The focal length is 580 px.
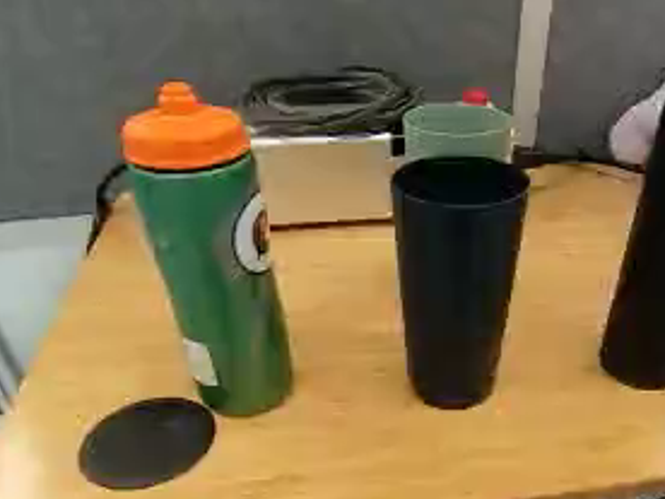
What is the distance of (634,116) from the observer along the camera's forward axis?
0.867m

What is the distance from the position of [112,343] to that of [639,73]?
2.699 ft

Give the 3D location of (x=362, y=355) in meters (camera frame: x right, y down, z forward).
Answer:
(0.025, 0.092, 0.501)

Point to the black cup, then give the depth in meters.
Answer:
[456, 290], 0.373 meters

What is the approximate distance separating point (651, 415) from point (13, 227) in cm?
89.1

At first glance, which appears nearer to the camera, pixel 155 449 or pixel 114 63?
pixel 155 449

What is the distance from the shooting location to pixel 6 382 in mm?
1040

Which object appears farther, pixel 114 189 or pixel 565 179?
pixel 114 189

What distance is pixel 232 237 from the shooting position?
1.250ft

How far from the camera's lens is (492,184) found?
1.352ft

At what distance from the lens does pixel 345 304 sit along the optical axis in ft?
1.898

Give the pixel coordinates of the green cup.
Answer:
[461,133]

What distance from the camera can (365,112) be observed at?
0.680 m

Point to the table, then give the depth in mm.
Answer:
(333,476), 379 mm

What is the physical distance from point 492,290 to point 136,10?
2.120 ft

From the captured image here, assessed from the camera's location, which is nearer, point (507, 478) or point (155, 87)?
point (507, 478)

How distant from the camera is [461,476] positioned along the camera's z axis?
366 mm

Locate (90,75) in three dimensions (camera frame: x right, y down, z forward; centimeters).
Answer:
(-30.0, -20.6, 86.5)

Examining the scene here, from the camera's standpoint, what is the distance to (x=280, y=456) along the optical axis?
1.315ft

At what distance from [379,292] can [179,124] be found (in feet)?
0.933
